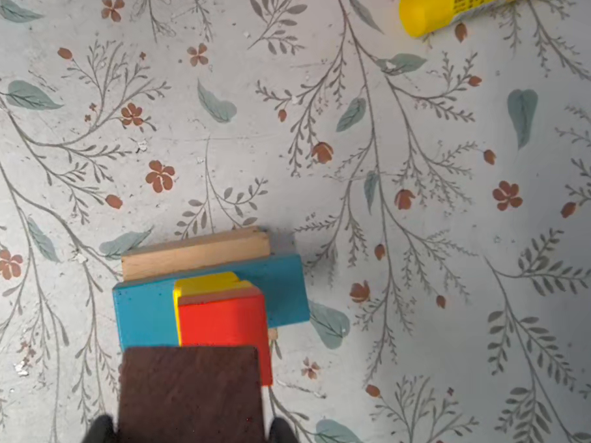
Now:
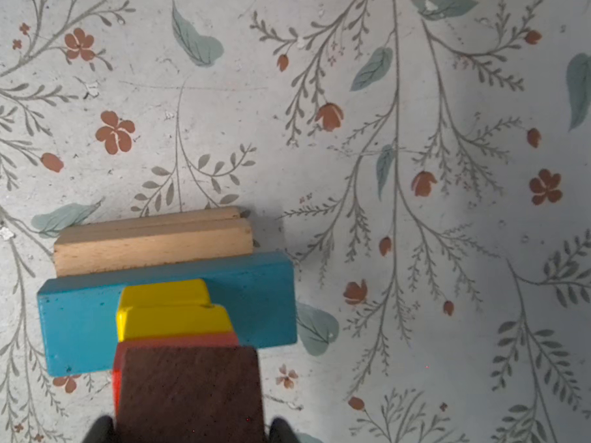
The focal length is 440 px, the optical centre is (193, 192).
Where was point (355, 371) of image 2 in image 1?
[368, 361]
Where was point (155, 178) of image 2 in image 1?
[191, 208]
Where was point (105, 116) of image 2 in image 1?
[152, 164]
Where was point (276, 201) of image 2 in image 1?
[287, 220]
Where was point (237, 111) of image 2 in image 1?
[251, 154]
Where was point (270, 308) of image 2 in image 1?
[286, 290]
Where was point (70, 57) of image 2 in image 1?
[125, 124]
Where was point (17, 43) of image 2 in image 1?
[87, 117]
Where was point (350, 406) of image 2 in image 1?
[367, 393]
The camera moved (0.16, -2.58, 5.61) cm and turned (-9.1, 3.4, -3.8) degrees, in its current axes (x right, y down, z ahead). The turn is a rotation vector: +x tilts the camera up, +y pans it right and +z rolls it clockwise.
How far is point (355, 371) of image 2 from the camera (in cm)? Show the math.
Match in image 1: (368, 361)
Lens distortion: small, but non-square pixels can throw off triangulation
Estimated depth ≈ 21.1 cm
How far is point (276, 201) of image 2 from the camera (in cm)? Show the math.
Match in image 1: (287, 220)
Lens distortion: small
With the camera's turn undone = (287, 220) rotated by (9.1, -3.4, 3.8) degrees = (260, 155)
Shift in y = 155 - 201 = -46 px
Pixels from centre = 155 - 192 = -37 px
Depth = (focal length × move down - pixels from centre × move ahead) / shift = (440 × (-2.58) - (-37) × 5.61) / (-46) = (-1135.2 - (-207.57)) / (-46) = -927.63 / (-46) = 20.2 cm
